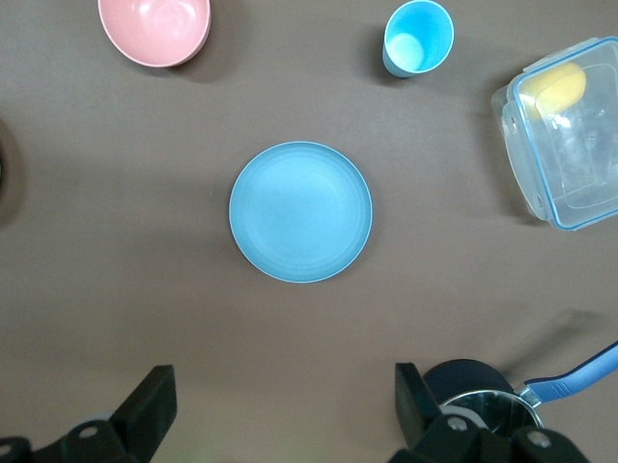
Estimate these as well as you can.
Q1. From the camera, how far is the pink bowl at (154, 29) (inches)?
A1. 19

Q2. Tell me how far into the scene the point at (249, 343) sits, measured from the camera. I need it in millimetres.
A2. 586

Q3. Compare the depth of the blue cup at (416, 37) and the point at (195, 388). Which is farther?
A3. point at (195, 388)

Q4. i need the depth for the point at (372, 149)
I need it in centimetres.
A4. 52

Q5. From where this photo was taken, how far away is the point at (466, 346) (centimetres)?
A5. 58

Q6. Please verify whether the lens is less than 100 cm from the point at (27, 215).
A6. yes

